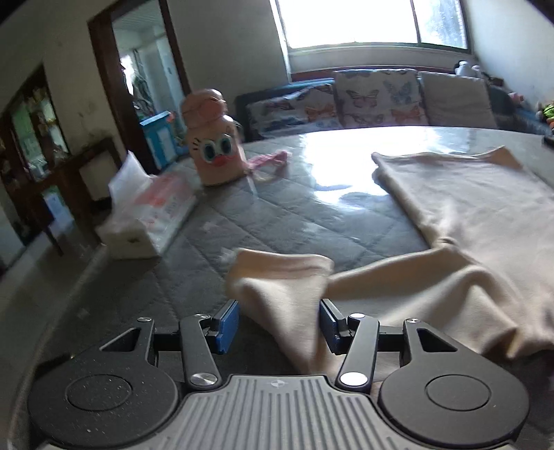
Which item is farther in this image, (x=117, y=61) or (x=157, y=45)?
(x=157, y=45)

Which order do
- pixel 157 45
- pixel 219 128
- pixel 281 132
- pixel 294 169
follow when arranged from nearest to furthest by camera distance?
1. pixel 219 128
2. pixel 294 169
3. pixel 281 132
4. pixel 157 45

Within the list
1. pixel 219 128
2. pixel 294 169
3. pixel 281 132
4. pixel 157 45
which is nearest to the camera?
pixel 219 128

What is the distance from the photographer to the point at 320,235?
249mm

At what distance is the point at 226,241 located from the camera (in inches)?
10.77

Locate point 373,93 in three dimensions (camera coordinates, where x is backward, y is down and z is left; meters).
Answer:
(-1.441, -1.010, -0.633)

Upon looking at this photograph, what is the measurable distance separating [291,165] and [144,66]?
423.8cm

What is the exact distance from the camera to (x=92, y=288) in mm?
256

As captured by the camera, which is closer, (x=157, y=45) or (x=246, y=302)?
(x=246, y=302)

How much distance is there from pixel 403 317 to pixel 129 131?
2701 millimetres

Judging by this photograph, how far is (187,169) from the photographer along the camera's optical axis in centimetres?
51.7

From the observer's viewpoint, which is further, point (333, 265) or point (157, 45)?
point (157, 45)

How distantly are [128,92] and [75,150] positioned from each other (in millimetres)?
885

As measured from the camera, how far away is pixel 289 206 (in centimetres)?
30.3

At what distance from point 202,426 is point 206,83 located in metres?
2.20

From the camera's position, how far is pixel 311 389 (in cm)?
5.7

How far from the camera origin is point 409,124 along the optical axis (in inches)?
57.43

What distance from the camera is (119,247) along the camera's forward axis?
27.4 cm

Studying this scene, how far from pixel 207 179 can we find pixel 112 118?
92.85 inches

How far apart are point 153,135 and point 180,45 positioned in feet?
4.96

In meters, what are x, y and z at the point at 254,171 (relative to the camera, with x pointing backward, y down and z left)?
(-0.413, -0.119, 0.042)

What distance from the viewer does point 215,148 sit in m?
0.36

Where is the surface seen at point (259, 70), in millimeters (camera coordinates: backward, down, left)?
(-1641, -1313, 156)
